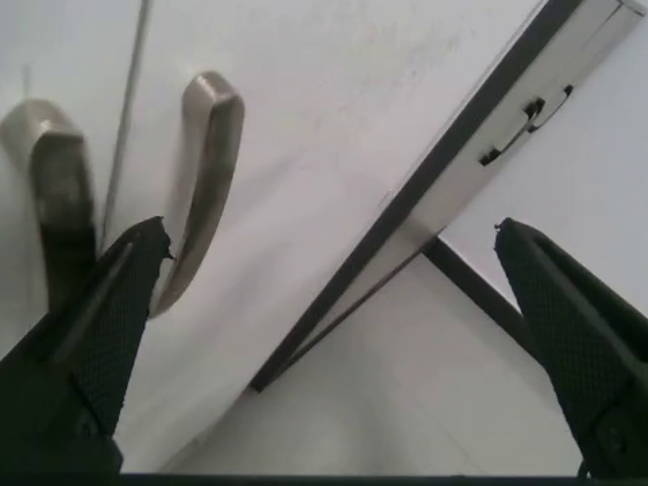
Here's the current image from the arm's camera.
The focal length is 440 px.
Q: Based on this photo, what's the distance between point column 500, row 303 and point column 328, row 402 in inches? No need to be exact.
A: 23
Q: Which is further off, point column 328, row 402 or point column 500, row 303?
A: point column 500, row 303
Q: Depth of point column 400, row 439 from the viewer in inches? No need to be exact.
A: 35
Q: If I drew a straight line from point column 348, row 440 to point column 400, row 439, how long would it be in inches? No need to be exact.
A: 5
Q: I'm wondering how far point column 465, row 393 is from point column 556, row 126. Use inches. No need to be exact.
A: 25
